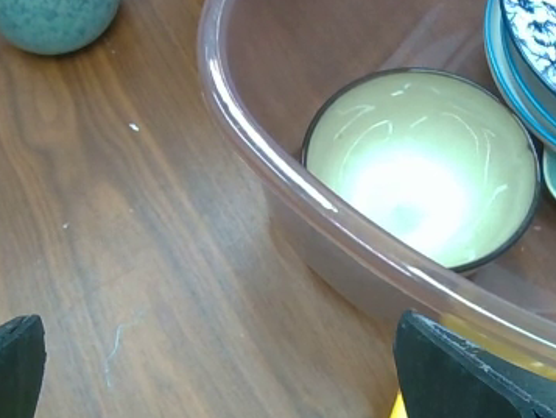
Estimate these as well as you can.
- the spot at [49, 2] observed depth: 41cm
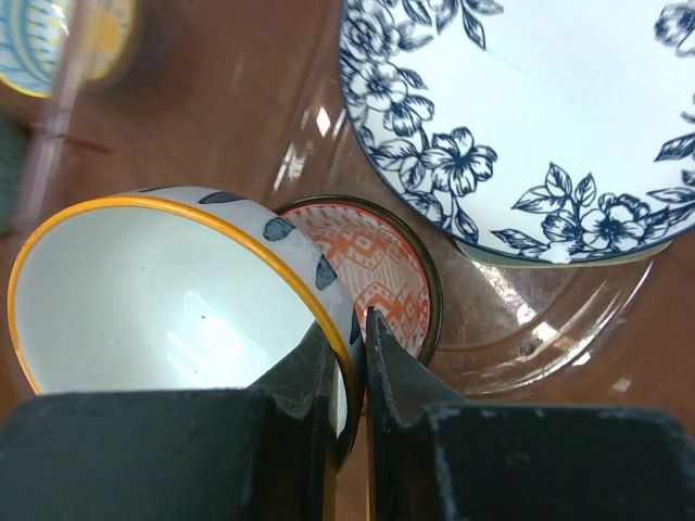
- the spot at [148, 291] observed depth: 15cm
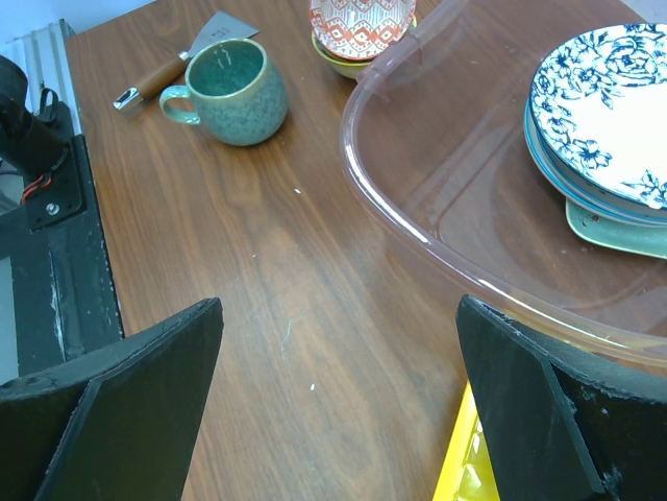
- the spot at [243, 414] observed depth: 37cm
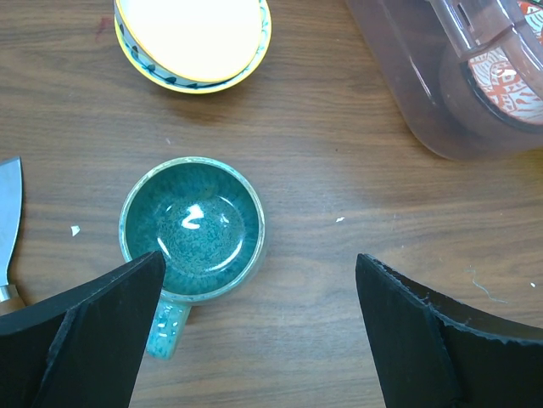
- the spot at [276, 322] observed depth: 29cm
